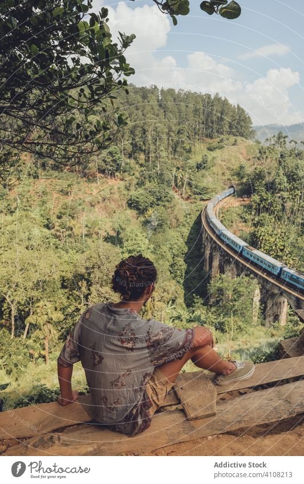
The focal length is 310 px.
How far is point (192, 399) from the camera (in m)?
2.07
